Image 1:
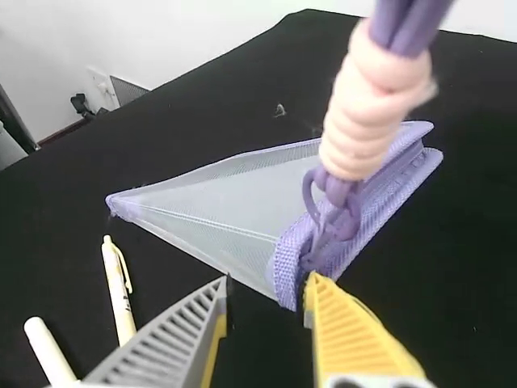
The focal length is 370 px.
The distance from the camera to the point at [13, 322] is 0.255 m.
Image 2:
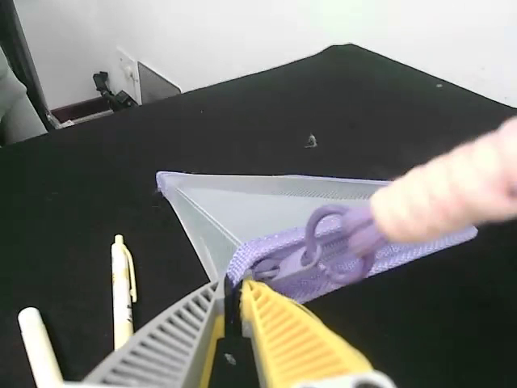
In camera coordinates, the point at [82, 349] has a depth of 0.228 m.
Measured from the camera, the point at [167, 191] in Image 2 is 0.311 m away.
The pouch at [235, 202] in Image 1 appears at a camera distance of 0.264 m.
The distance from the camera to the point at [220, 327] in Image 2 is 0.109 m.
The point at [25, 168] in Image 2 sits 0.329 m from the camera.
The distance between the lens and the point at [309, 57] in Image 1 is 0.446 m.
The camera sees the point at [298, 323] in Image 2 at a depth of 0.101 m.
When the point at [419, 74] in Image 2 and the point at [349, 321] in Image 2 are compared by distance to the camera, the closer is the point at [349, 321] in Image 2.
